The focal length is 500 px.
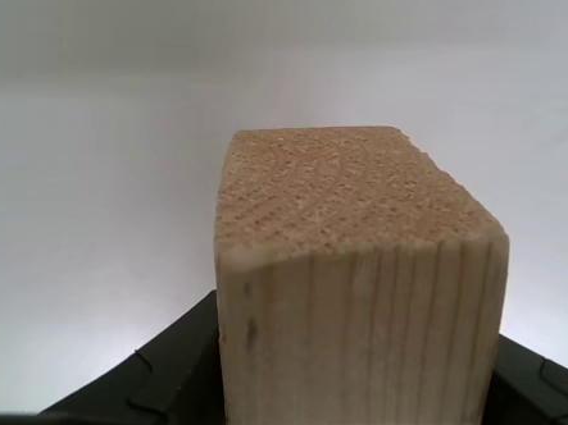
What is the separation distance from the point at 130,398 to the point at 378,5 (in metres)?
0.15

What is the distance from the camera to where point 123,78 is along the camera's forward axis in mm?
160

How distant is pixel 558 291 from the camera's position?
0.674 ft

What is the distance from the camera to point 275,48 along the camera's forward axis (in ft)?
0.54

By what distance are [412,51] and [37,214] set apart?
139 millimetres

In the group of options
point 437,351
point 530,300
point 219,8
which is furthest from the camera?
point 530,300

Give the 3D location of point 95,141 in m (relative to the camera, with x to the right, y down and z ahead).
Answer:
(-0.062, -0.023, 0.164)

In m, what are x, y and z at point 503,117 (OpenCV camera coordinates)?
(0.080, -0.035, 0.180)

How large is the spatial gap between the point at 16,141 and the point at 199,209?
0.06 m

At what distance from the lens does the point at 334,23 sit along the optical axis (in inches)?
6.46

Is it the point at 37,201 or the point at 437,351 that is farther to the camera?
the point at 37,201

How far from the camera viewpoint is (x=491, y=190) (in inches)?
7.39

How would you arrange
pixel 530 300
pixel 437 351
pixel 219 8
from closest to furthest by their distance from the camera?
pixel 437 351, pixel 219 8, pixel 530 300

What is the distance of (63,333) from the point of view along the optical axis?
180 millimetres

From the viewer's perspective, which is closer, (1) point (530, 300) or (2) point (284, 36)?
(2) point (284, 36)

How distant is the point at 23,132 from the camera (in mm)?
160

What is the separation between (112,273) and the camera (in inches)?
6.92

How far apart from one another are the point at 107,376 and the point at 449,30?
0.16 metres

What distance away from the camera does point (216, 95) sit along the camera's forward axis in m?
0.17

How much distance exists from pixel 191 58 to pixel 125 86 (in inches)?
0.92

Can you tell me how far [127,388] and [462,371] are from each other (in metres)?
0.04

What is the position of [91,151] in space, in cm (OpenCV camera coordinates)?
(-6.4, -2.0, 16.4)
